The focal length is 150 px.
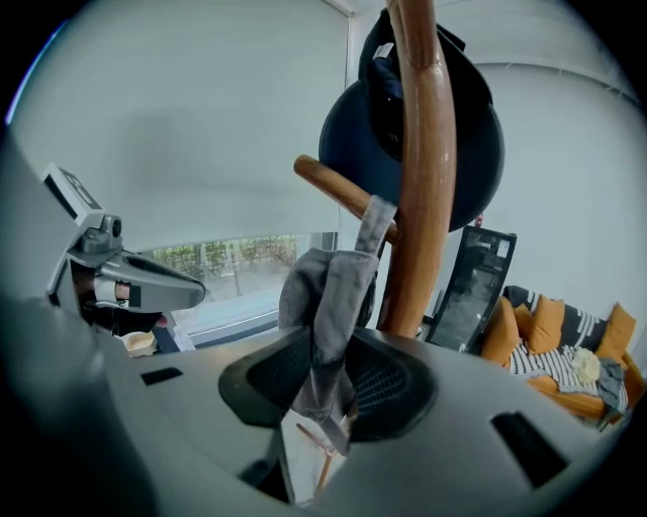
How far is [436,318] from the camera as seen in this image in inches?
43.13

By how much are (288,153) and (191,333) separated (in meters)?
1.055

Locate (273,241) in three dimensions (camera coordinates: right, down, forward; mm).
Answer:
(-328, -85, 933)

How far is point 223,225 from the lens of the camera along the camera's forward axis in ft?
1.549

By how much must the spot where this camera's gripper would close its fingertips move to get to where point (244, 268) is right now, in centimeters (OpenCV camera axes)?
(-48.1, 2.4, 74.4)

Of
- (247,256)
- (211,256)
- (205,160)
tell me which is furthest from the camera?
(247,256)

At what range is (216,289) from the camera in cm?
76.5

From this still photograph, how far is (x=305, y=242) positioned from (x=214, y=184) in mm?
727

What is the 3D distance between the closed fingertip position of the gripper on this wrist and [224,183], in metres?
0.558

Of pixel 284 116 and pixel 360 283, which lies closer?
pixel 360 283

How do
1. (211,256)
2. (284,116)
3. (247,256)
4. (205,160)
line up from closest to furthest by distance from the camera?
(205,160) → (284,116) → (211,256) → (247,256)

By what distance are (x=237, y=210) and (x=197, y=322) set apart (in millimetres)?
735

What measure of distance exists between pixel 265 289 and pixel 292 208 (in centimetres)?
63.2

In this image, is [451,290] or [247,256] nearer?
[247,256]

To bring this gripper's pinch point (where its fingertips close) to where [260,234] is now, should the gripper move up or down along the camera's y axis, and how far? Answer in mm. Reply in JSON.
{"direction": "up", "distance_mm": 133}

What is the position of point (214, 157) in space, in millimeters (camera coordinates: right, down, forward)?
(-367, -327, 389)

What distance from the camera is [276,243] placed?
953mm

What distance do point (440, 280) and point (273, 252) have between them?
151.0 cm

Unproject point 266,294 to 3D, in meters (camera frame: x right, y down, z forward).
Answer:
(-0.411, 0.272, 1.005)

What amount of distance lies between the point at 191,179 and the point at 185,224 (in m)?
0.148

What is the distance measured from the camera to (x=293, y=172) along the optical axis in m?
0.586

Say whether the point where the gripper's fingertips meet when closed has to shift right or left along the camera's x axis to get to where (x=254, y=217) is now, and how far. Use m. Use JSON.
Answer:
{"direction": "left", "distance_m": 0.261}

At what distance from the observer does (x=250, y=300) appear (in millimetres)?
936

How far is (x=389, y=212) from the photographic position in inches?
3.79

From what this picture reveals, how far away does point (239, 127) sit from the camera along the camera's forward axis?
1.319 ft

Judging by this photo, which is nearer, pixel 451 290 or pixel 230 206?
pixel 230 206

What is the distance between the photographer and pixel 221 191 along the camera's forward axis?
43.8 cm
